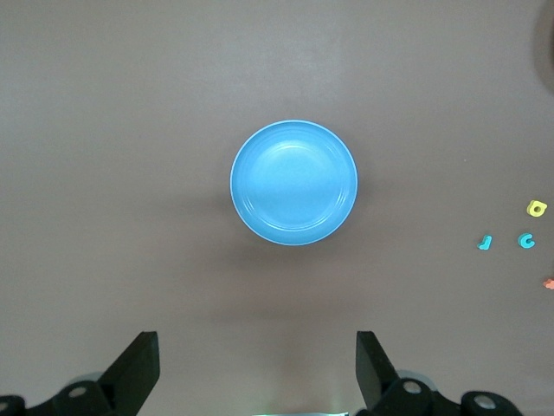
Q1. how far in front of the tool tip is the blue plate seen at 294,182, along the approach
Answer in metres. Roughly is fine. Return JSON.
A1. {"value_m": 0.38}

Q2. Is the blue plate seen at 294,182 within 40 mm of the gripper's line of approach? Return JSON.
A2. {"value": false}

